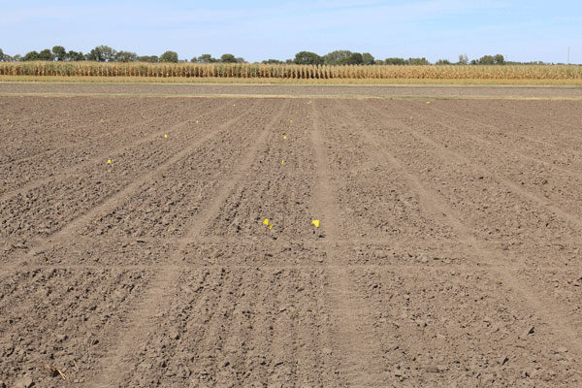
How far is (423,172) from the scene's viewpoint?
10.0m

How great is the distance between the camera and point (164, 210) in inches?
288

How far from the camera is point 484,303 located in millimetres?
4590

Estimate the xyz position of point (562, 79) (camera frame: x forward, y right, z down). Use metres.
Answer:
(61.72, 28.72, -12.18)

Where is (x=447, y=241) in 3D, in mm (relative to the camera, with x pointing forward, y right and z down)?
(6230, 1676, 503)

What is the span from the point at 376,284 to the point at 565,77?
65.9m

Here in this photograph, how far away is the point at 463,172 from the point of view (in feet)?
33.0

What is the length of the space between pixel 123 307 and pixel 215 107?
20711 millimetres

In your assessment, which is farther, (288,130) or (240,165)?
(288,130)

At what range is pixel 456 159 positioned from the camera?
11312 mm

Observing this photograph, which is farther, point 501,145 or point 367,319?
point 501,145

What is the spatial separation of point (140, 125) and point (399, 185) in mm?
10309

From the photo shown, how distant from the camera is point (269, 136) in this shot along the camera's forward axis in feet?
48.4

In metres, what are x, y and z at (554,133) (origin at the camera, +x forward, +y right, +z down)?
(15.80, 7.14, -1.64)

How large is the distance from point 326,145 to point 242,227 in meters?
6.89

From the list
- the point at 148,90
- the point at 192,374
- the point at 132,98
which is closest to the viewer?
the point at 192,374

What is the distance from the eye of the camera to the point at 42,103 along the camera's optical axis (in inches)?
992

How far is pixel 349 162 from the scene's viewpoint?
35.9 ft

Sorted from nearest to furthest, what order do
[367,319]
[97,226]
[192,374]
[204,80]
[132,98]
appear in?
[192,374] < [367,319] < [97,226] < [132,98] < [204,80]

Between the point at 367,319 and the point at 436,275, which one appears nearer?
the point at 367,319

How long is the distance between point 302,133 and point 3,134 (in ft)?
24.6

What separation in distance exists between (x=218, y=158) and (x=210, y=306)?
6932 mm

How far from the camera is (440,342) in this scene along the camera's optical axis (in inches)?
154
